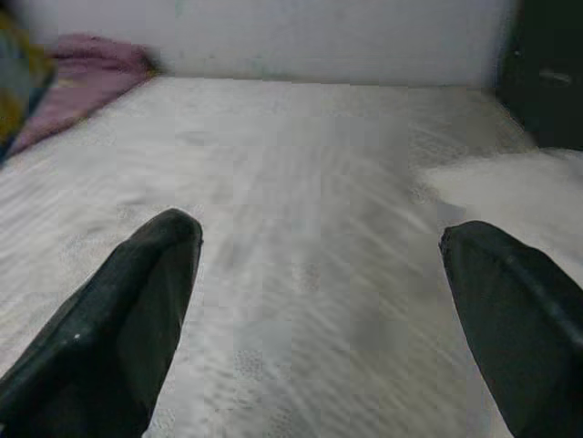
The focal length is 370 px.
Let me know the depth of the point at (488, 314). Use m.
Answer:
0.080 m
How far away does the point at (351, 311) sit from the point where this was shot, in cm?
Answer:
44.4 cm
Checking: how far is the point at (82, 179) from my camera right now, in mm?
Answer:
691 mm
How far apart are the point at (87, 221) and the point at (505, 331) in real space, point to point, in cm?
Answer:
63.3 cm
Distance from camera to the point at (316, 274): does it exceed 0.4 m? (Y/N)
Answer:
Y
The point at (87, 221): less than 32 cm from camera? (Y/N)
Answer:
N
